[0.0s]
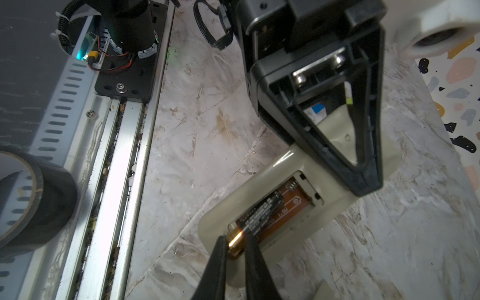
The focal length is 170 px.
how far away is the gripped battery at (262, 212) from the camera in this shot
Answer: 10.3cm
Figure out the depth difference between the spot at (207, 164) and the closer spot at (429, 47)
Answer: 13.7cm
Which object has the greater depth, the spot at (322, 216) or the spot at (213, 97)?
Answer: The spot at (213, 97)
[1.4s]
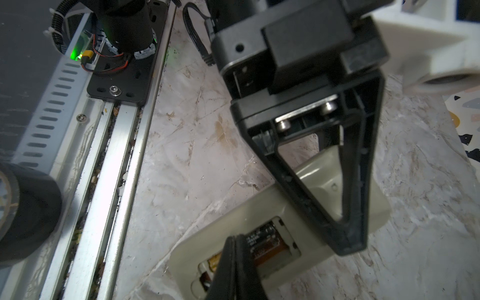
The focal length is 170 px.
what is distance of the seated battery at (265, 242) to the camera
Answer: 9.8cm
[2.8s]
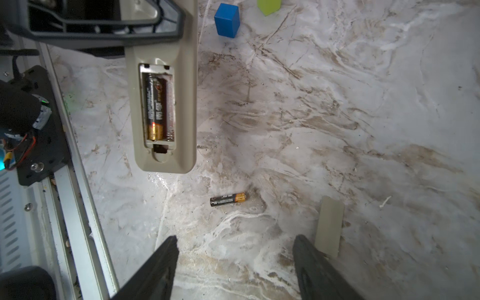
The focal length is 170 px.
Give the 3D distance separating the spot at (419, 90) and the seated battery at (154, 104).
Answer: 32.3cm
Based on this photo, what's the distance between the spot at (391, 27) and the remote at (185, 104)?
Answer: 33.8cm
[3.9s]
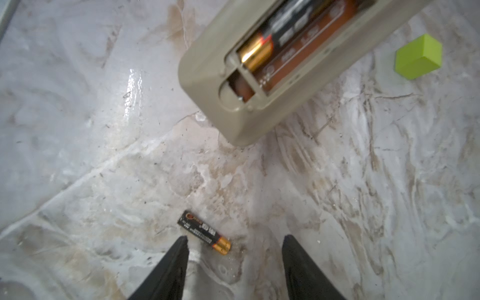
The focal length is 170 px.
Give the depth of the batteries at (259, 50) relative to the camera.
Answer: 6.5cm
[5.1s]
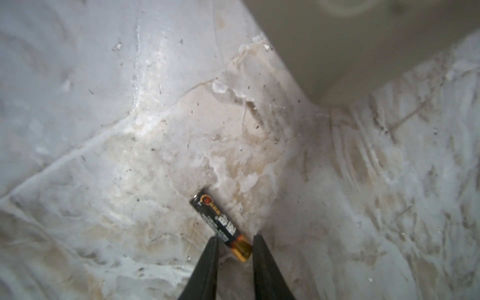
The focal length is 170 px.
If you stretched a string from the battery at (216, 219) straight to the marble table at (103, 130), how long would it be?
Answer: 7.5cm
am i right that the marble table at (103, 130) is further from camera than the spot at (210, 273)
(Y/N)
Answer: Y
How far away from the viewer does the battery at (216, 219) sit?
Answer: 9.4cm
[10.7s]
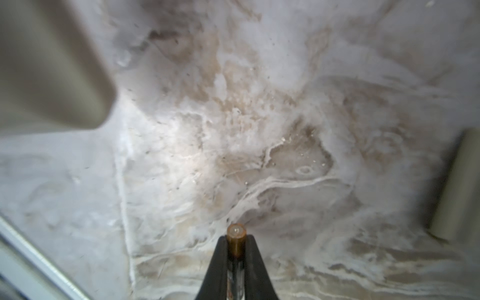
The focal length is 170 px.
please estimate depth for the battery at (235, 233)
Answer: 8.6cm
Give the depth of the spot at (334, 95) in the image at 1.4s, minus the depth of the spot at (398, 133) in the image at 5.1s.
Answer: -3.9cm
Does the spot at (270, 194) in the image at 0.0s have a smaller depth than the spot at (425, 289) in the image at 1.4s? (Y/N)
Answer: Y
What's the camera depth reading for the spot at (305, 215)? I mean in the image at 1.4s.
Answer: 8.5cm
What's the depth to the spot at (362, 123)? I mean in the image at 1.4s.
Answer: 7.4cm
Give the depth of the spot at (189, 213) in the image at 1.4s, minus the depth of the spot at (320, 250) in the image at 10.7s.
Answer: 10.9cm
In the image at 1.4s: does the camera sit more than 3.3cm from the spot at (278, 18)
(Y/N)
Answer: Y
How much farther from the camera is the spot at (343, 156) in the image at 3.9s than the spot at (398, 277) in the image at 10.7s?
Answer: 7.1cm
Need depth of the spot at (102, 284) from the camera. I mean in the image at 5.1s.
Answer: 9.1cm
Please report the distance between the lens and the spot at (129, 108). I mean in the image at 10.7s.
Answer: 9.6cm
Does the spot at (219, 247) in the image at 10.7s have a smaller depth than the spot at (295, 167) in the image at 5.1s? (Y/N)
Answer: Y
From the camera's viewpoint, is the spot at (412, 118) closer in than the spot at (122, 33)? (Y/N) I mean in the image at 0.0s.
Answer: N
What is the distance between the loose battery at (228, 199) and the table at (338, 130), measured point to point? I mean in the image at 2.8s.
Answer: 16.4cm
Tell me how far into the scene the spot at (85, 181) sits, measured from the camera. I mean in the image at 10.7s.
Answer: 10.7cm
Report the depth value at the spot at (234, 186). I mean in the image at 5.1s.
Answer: 9.9cm
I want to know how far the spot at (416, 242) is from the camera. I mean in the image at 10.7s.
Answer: 10.2cm
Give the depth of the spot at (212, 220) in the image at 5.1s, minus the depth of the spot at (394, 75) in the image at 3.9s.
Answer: -12.4cm
